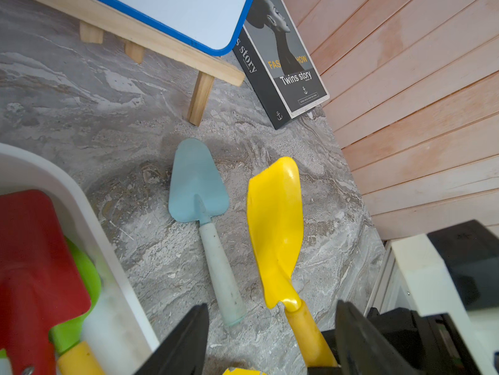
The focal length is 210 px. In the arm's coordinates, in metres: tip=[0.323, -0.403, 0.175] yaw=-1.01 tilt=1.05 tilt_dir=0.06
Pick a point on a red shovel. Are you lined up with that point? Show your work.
Red shovel: at (33, 294)
Where the gripper would land if it went straight down: (167, 297)
Offset right in the image ≈ -0.093 m
Offset up in the image ≈ 0.005 m
Image right, in the arm's axes = (cos(yaw), sin(yaw)) = (cos(-1.01), sin(-1.01)) = (0.532, -0.847)
Image up, in the arm's axes = (-sin(yaw), cos(yaw)) = (0.847, 0.532)
Move = offset right * image right + offset up * image up = -0.093 * (0.532, -0.847) + 0.005 * (0.847, 0.532) = (-0.045, 0.081) m
Goal = tip + move = (0.323, -0.403) + (-0.045, 0.081) = (0.278, -0.322) m
Distance to move = sqrt((-0.045)^2 + 0.081^2) = 0.093 m
Lined up (within 0.02 m)? 0.093 >= 0.02, so no
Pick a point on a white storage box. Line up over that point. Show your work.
White storage box: at (118, 333)
Where the gripper would land if it went straight down: (167, 297)
Offset right in the image ≈ -0.036 m
Offset up in the image ≈ -0.025 m
Image right, in the arm's axes = (cos(yaw), sin(yaw)) = (cos(-1.01), sin(-1.01)) = (0.532, -0.847)
Image up, in the arm's axes = (-sin(yaw), cos(yaw)) = (0.847, 0.532)
Move = offset right * image right + offset up * image up = -0.036 * (0.532, -0.847) + (-0.025) * (0.847, 0.532) = (-0.040, 0.017) m
Goal = tip + move = (0.323, -0.403) + (-0.040, 0.017) = (0.283, -0.386) m
Distance to move = sqrt((-0.040)^2 + 0.017^2) = 0.043 m
Lined up already (within 0.02 m)? 0.043 >= 0.02, so no
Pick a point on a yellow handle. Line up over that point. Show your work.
Yellow handle: at (316, 352)
Where the gripper would land if it went straight down: (167, 297)
Offset right in the image ≈ 0.075 m
Offset up in the image ≈ -0.033 m
Image right, in the arm's axes = (cos(yaw), sin(yaw)) = (cos(-1.01), sin(-1.01)) = (0.532, -0.847)
Image up, in the arm's axes = (-sin(yaw), cos(yaw)) = (0.847, 0.532)
Move = offset right * image right + offset up * image up = 0.075 * (0.532, -0.847) + (-0.033) * (0.847, 0.532) = (0.012, -0.081) m
Goal = tip + move = (0.323, -0.403) + (0.012, -0.081) = (0.335, -0.484) m
Distance to move = sqrt(0.012^2 + (-0.081)^2) = 0.082 m
Lined up already (within 0.02 m)? 0.082 >= 0.02, so no
